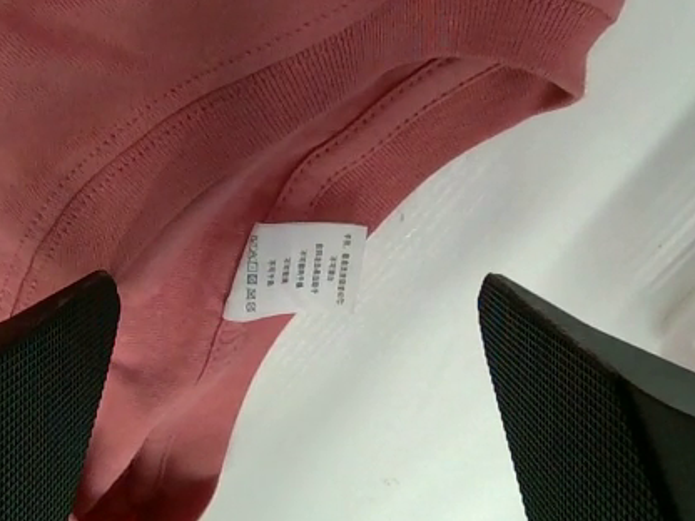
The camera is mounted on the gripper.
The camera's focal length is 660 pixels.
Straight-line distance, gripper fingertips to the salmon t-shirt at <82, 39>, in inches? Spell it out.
Three inches.
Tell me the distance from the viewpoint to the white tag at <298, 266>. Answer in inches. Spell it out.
Seven inches.
